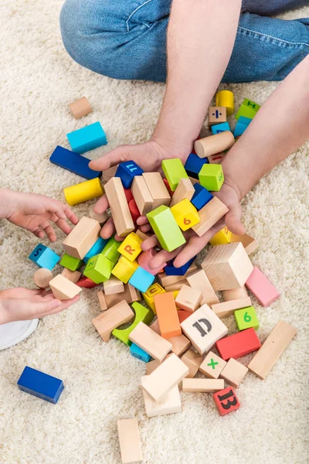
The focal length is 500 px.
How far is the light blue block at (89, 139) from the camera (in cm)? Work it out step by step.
Edges: (69, 145), (104, 132)
True size ≈ 8.9 cm
Apparent size = sqrt((104 - 69)^2 + (145 - 132)^2) = 37 px
Distance from the camera = focal length * true size / apparent size = 500 * 8.9 / 37 = 120.3 cm
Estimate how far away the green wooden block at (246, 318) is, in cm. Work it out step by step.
Edges: (249, 306), (255, 329)
True size ≈ 4.7 cm
Apparent size = sqrt((255 - 249)^2 + (329 - 306)^2) = 24 px
Distance from the camera = focal length * true size / apparent size = 500 * 4.7 / 24 = 97.9 cm
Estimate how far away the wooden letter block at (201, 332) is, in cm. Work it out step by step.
Edges: (190, 315), (214, 344)
True size ≈ 7.2 cm
Apparent size = sqrt((214 - 190)^2 + (344 - 315)^2) = 38 px
Distance from the camera = focal length * true size / apparent size = 500 * 7.2 / 38 = 94.7 cm
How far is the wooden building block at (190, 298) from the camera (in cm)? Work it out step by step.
Edges: (177, 294), (199, 303)
True size ≈ 4.8 cm
Apparent size = sqrt((199 - 177)^2 + (303 - 294)^2) = 24 px
Distance from the camera = focal length * true size / apparent size = 500 * 4.8 / 24 = 100.0 cm
